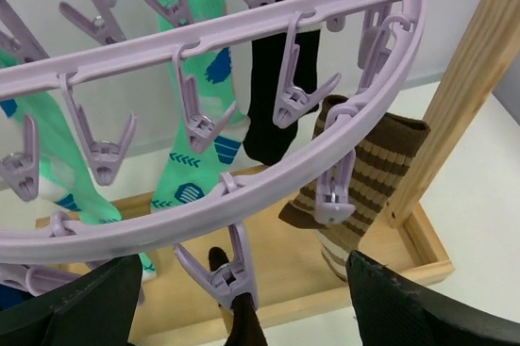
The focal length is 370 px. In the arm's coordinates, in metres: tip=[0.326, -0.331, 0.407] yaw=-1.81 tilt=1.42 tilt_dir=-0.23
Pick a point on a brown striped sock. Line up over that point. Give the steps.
Brown striped sock: pixel (366, 180)
Going straight down, the gripper lands at: (245, 292)
Offset right in the image ≈ 0.083 m
Offset up in the image ≈ 0.098 m
Image right, in the arm's axes = (cos(yaw), sin(yaw)) = (cos(-1.81), sin(-1.81)) = (-0.237, -0.972)
Image up, in the arm's axes = (-sin(yaw), cos(yaw)) = (0.972, -0.237)
Move = offset right × image right + offset up × image up = 0.083 × (-0.237, -0.972) + 0.098 × (0.972, -0.237) = (0.076, -0.104) m
Goal = tip + move = (0.326, -0.331) + (0.076, -0.104) = (0.402, -0.435) m
Length of the move = √(0.076² + (-0.104)²) = 0.129 m
Already lined up (within 0.02 m)? 0.129 ≥ 0.02, so no
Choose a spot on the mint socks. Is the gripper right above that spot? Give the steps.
Mint socks: pixel (191, 168)
Going straight down, the gripper lands at: (245, 292)
Offset right in the image ≈ -0.096 m
Offset up in the image ≈ 0.280 m
Image right, in the arm's axes = (cos(yaw), sin(yaw)) = (cos(-1.81), sin(-1.81)) = (-0.237, -0.972)
Image up, in the arm's axes = (-sin(yaw), cos(yaw)) = (0.972, -0.237)
Move = offset right × image right + offset up × image up = -0.096 × (-0.237, -0.972) + 0.280 × (0.972, -0.237) = (0.295, 0.027) m
Goal = tip + move = (0.326, -0.331) + (0.295, 0.027) = (0.621, -0.304) m
Length of the move = √(0.295² + 0.027²) = 0.296 m
Lined up (within 0.02 m)? 0.296 ≥ 0.02, so no
